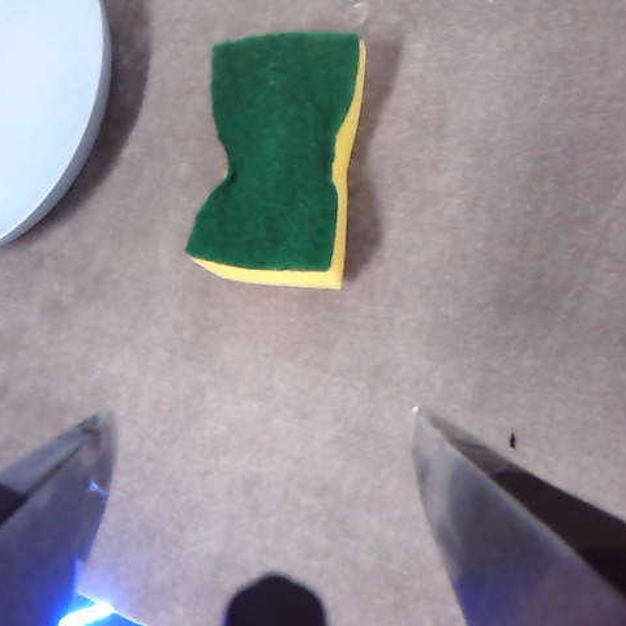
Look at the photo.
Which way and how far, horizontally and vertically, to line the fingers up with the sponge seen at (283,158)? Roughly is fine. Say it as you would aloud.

One centimetre to the right, four centimetres up

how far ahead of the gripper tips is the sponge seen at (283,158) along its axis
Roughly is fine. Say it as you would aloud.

Thirteen centimetres

